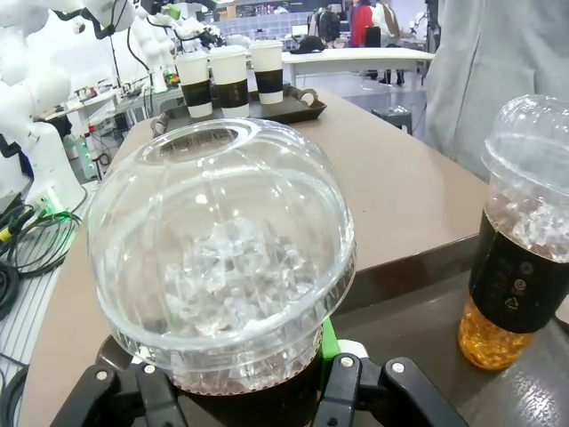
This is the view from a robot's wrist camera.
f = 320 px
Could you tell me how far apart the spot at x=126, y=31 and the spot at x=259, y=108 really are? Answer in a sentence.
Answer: Between the spot at x=126, y=31 and the spot at x=259, y=108, the distance is 6.6 ft.
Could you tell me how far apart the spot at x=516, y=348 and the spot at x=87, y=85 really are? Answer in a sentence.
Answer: Between the spot at x=516, y=348 and the spot at x=87, y=85, the distance is 8.7 ft.
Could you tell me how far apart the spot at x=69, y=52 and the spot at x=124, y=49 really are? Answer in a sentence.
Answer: Between the spot at x=69, y=52 and the spot at x=124, y=49, the distance is 1.6 ft.
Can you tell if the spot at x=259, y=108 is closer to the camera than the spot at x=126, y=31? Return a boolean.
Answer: True
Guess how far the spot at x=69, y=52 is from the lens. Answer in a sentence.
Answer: Seen from the camera, the spot at x=69, y=52 lies at a depth of 5.7 ft.
